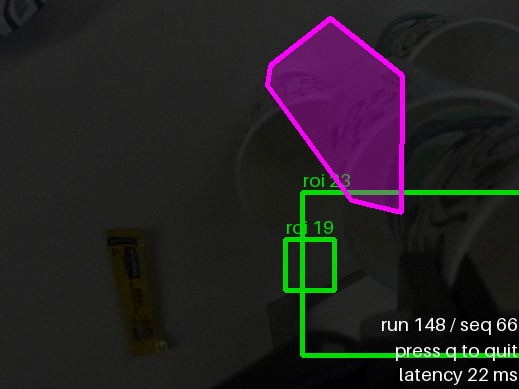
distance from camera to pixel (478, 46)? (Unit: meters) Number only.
0.38
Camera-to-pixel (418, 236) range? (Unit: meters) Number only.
0.18
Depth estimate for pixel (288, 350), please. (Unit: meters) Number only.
0.12
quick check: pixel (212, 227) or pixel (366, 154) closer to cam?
pixel (366, 154)
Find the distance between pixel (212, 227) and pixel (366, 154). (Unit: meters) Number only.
0.27
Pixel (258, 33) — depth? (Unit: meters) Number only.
0.47
